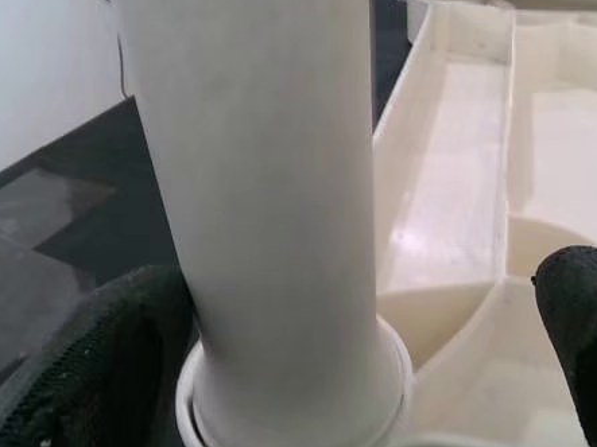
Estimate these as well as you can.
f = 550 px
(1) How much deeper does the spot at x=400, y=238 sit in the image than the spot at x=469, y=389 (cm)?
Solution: 4.8 cm
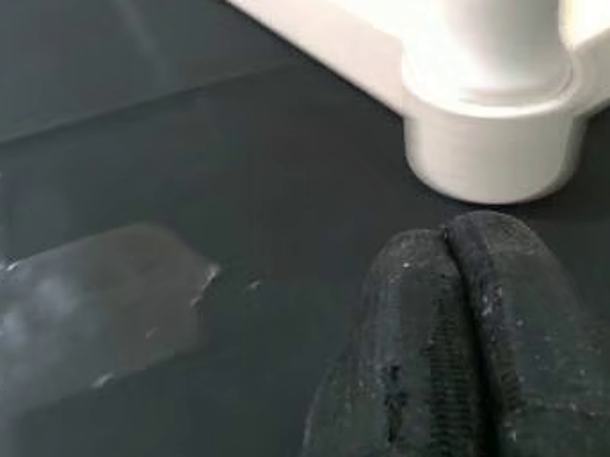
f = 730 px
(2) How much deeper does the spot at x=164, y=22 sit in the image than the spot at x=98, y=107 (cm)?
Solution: 5.1 cm
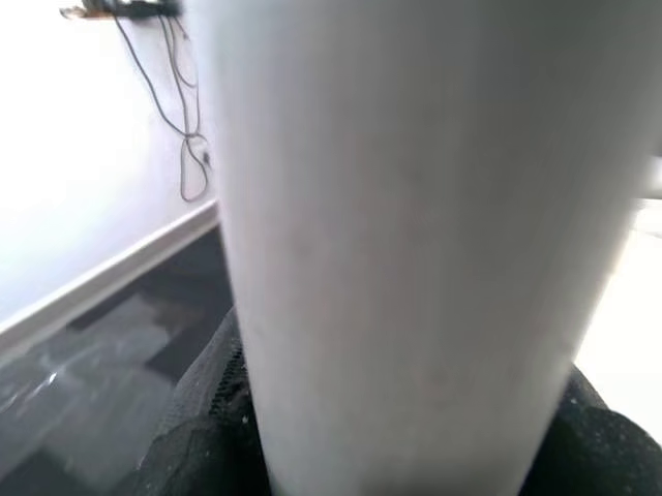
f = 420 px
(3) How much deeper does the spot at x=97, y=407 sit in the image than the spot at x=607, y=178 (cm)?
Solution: 15.3 cm
